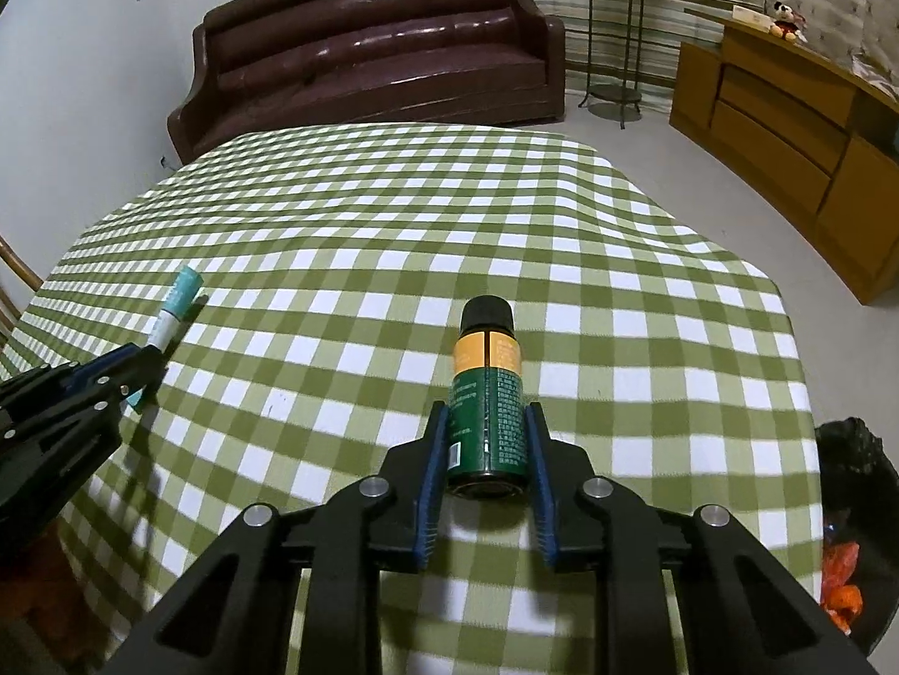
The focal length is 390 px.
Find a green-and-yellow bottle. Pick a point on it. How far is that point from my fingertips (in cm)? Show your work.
Where the fingertips would meet: at (494, 426), depth ~ 12.9 cm
Green-and-yellow bottle: at (487, 398), depth ~ 10.6 cm
Ahead = object depth - fingertip depth = 10.6 - 12.9 = -2.3 cm
Right of the fingertips ~ -0.2 cm
Down from the fingertips ~ -1.5 cm
Straight-line distance = sqrt(ahead**2 + right**2 + down**2) = sqrt((-2.3)**2 + (-0.2)**2 + (-1.5)**2) = 2.8 cm
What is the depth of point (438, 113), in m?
1.422
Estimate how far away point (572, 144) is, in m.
0.304
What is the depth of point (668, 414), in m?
0.123
